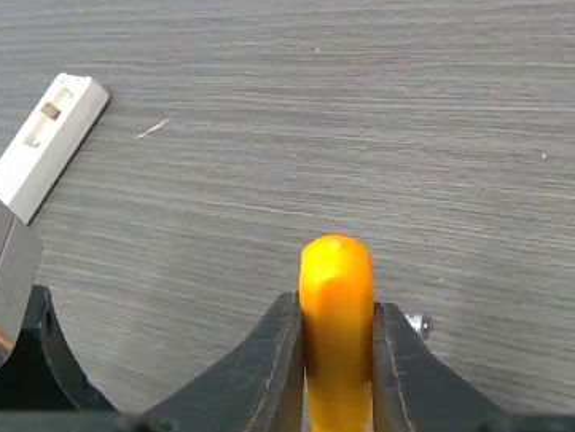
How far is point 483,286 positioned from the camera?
0.807 feet

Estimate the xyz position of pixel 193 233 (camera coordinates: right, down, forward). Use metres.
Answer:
(-0.049, 0.009, 0.335)

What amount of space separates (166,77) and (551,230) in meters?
0.269

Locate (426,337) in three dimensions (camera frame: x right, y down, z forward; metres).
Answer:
(0.056, 0.049, 0.245)

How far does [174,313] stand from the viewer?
1.029 feet

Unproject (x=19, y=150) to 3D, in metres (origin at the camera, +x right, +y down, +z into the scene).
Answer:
(-0.167, -0.041, 0.410)

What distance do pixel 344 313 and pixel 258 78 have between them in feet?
0.879

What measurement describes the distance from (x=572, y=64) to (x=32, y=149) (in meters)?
0.317

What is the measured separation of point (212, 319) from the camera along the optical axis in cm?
30.1

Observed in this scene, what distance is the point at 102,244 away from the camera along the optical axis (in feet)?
1.191

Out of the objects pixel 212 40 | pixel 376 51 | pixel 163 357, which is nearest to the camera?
pixel 163 357

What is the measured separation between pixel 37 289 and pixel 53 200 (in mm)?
224

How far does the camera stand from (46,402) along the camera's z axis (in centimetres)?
19.3

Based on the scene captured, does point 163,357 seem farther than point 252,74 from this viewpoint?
No

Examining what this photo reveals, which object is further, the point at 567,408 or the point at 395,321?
the point at 567,408

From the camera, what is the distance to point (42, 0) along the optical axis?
0.549m

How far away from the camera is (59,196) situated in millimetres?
403

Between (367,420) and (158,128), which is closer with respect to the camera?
(367,420)

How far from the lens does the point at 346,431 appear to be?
0.147 metres

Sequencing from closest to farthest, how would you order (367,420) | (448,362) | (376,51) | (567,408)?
(367,420) → (567,408) → (448,362) → (376,51)

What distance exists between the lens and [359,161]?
0.308m

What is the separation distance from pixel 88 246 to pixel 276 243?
0.406ft

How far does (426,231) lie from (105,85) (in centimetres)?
26.9
